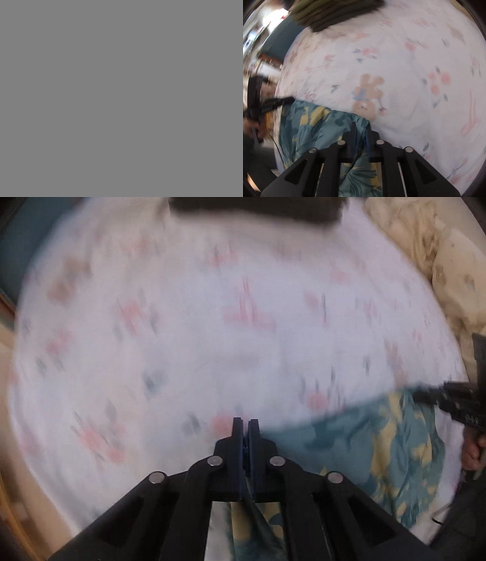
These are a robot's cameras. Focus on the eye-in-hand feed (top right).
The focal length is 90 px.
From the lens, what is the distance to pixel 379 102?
127 mm

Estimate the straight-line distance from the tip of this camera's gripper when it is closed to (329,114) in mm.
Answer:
59

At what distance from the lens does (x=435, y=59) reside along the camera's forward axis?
100 millimetres

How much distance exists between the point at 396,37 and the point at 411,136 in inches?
6.52

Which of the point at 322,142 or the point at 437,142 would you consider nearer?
the point at 437,142

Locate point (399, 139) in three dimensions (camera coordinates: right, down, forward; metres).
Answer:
(0.048, 0.049, 0.105)

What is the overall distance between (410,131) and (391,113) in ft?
0.112

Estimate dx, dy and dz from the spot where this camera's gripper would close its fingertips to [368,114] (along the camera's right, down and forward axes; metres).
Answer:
(0.008, -0.018, 0.001)

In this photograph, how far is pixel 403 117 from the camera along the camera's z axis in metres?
0.109

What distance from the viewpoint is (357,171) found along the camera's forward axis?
0.340 feet

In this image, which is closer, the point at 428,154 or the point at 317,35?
the point at 428,154

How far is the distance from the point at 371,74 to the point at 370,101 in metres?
0.043

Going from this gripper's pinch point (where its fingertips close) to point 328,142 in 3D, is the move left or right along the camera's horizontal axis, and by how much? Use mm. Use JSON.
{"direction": "left", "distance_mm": 52}

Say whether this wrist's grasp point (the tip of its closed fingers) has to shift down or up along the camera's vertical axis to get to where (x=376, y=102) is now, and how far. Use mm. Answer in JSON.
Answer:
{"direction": "up", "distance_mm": 33}

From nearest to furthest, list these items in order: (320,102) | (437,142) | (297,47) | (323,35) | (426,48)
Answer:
1. (437,142)
2. (426,48)
3. (320,102)
4. (323,35)
5. (297,47)

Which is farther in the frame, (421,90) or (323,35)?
(323,35)

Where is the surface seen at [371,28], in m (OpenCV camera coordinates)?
(0.022, -0.167, 0.167)

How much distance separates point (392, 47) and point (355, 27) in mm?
134

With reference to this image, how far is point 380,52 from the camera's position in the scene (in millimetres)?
143

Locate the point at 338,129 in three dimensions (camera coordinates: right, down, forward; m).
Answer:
(-0.034, 0.042, 0.130)

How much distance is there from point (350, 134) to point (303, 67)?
0.918 ft

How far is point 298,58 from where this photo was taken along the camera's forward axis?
0.286 m

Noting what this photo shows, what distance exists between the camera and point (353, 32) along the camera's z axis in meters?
0.187

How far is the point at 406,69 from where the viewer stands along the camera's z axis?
11.9cm

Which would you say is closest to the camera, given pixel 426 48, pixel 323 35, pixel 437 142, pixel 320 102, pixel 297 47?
pixel 437 142

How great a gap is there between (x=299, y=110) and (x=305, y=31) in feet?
1.639

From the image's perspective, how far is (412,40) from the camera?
0.122 m
